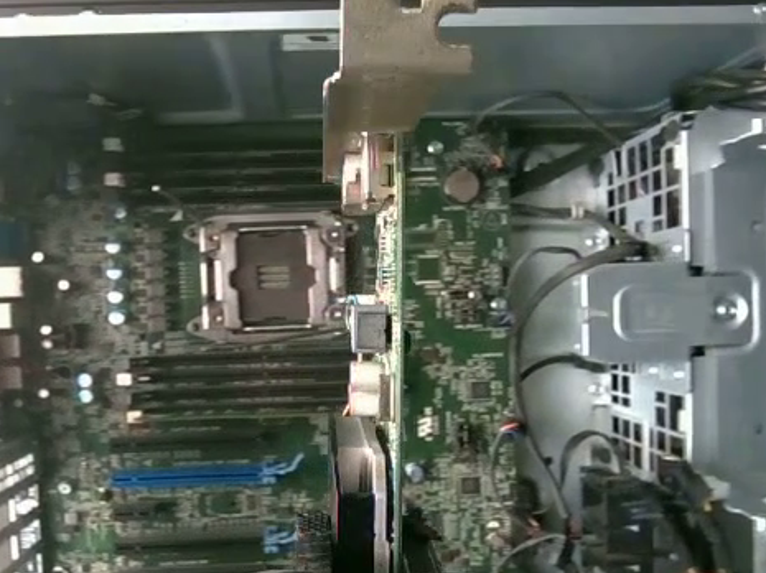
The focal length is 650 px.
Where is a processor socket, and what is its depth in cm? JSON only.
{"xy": [272, 267], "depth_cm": 38.5}
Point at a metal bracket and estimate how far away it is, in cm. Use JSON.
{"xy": [649, 312], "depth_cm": 31.3}
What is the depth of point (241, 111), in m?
0.369
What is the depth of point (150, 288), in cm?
38.1
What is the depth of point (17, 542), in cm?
35.4
